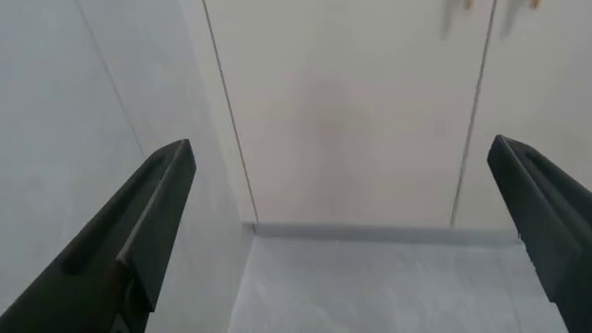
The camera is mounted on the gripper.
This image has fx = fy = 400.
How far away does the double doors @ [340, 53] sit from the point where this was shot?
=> ~59.6 centimeters.
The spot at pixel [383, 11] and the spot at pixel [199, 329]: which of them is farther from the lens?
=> The spot at pixel [199, 329].
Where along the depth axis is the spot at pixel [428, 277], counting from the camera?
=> ~84.6 centimeters.
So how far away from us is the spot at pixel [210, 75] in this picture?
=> ~65.4 centimeters.
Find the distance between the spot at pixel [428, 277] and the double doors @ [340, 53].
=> ~52.6 centimeters.
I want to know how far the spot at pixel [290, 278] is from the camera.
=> ~88.1 centimeters.
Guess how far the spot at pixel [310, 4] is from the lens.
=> ~55.6 centimeters.
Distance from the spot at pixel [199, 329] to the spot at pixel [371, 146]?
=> ~42.1 centimeters.
